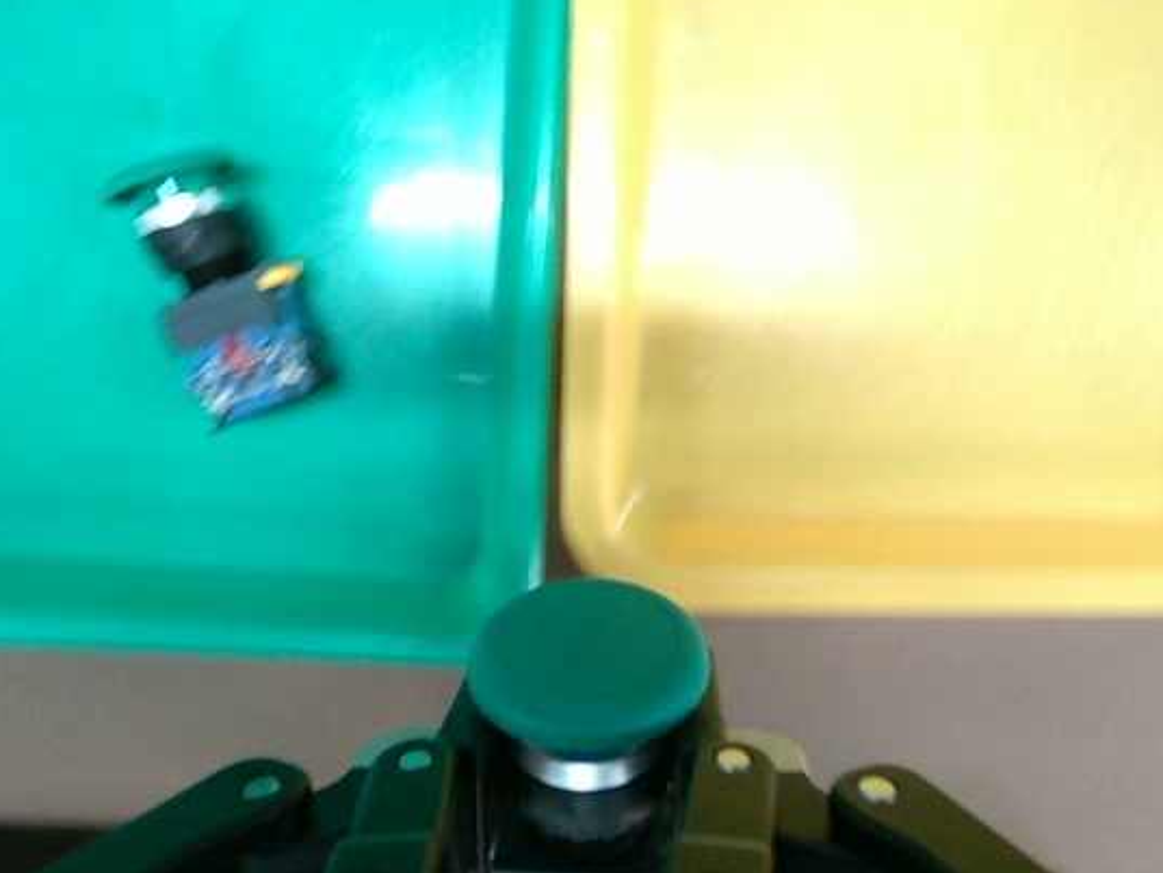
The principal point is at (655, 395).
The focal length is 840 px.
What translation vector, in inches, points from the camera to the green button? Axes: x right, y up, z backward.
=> (-0.4, -1.6, -4.9)
